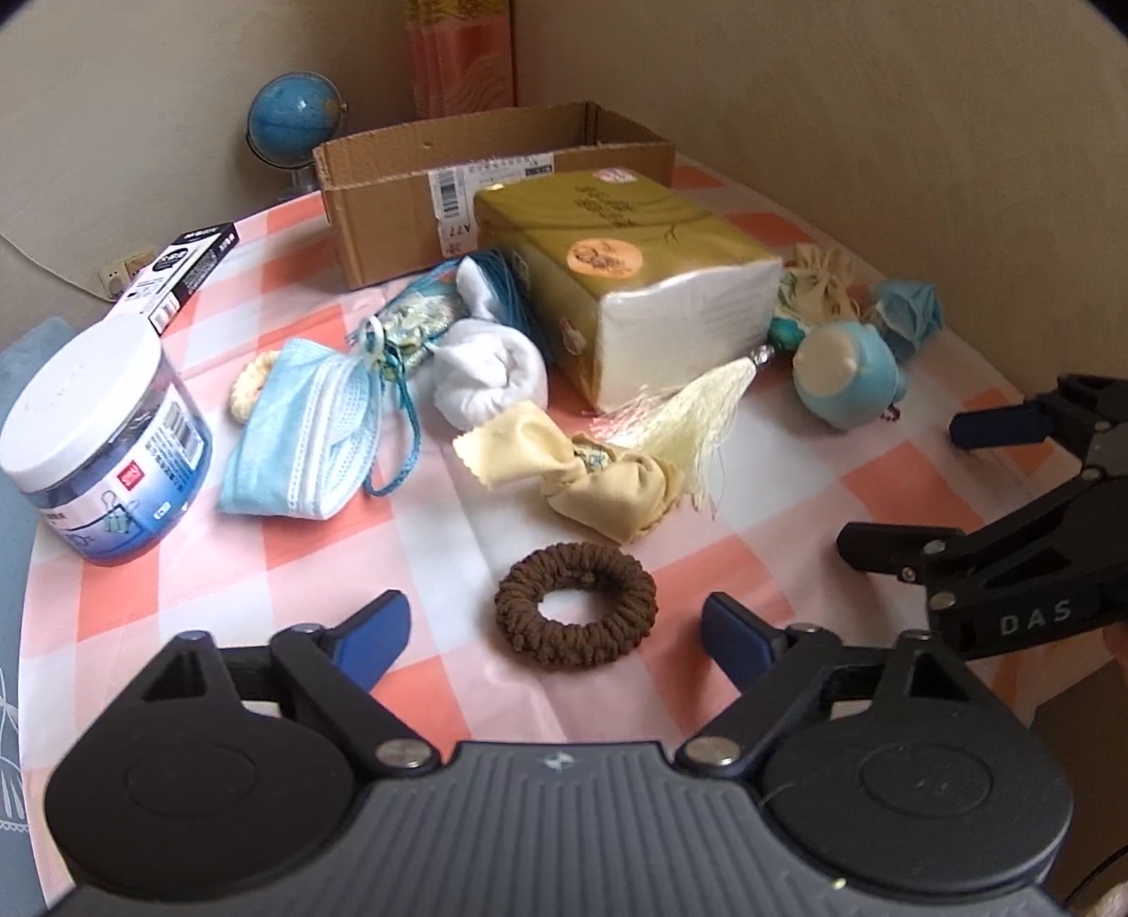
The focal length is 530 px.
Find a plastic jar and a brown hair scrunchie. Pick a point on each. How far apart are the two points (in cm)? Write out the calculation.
Plastic jar: at (115, 463), depth ~ 15.1 cm
Brown hair scrunchie: at (577, 565), depth ~ 16.4 cm
Offset across the image ~ 18.3 cm
Depth offset = 16.4 - 15.1 = 1.3 cm
Straight-line distance = sqrt(offset across the image**2 + depth offset**2) = sqrt(18.3**2 + 1.3**2) = 18.3 cm
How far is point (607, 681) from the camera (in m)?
0.149
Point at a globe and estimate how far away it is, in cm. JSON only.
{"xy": [295, 113], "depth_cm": 74.6}
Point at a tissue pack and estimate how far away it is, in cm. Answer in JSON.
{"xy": [644, 291], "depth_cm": 18.2}
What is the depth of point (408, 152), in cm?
34.5
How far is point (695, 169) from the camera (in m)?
0.429
